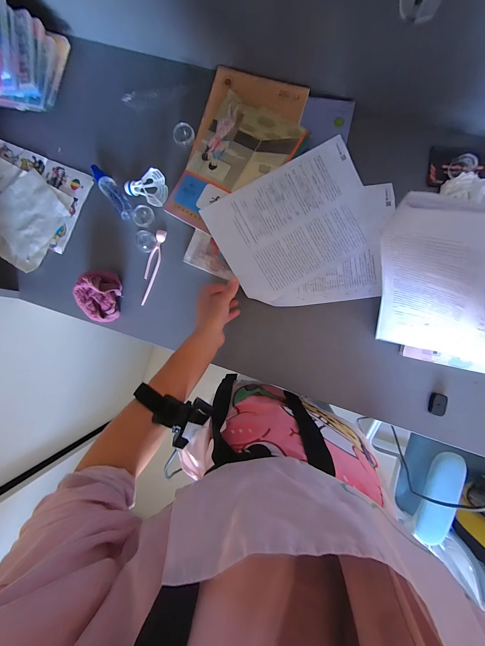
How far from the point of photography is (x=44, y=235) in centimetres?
54.8

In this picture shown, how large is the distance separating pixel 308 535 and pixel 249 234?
1.420ft

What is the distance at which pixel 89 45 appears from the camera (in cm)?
54.0

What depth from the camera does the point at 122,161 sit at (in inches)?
21.11

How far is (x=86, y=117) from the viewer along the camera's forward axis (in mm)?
556

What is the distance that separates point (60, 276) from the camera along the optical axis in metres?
0.544

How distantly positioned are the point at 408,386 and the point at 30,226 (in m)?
0.844

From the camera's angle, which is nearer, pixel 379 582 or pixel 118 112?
pixel 379 582

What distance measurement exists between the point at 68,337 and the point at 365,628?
0.831 metres

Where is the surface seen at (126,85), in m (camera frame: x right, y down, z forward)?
(-0.246, -0.503, 0.539)

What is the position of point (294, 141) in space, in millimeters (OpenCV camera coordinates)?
(98, -341, 479)

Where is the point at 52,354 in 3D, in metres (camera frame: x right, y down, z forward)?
(-0.513, 0.084, 0.688)

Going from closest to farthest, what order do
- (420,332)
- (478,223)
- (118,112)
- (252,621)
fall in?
(252,621)
(478,223)
(420,332)
(118,112)

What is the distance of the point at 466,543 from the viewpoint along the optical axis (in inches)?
25.28

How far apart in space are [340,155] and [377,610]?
59.9 centimetres

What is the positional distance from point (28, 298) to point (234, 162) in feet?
1.738

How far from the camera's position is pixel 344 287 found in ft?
1.605

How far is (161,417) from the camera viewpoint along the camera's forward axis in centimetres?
32.4

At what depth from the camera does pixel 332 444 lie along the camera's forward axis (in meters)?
0.394

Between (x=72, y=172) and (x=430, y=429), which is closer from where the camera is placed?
(x=430, y=429)

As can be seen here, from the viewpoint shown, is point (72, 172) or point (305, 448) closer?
point (305, 448)

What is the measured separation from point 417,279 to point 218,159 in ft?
1.342

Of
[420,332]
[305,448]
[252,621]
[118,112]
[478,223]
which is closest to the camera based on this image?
[252,621]
